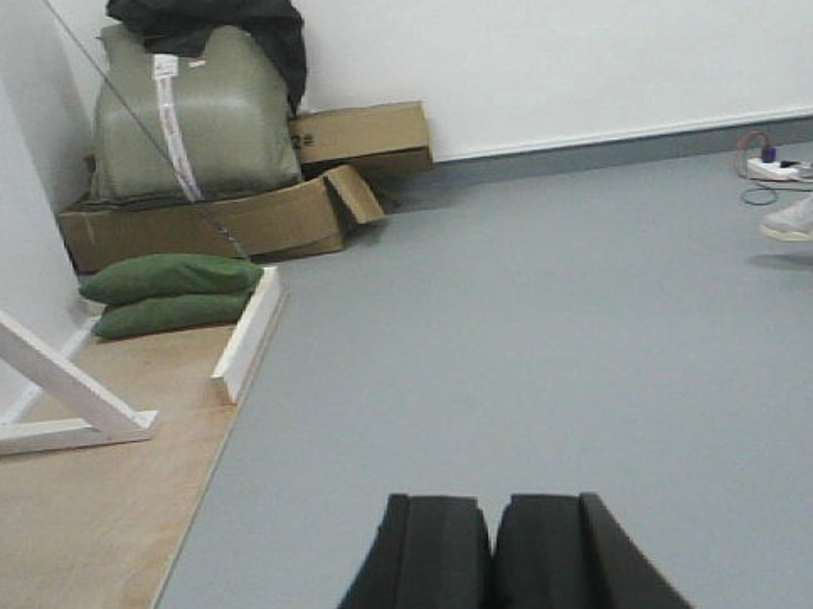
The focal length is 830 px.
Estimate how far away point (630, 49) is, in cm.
303.5
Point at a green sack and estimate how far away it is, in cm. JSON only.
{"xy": [169, 273], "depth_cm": 227.4}
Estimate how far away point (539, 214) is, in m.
2.866
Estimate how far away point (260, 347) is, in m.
2.174
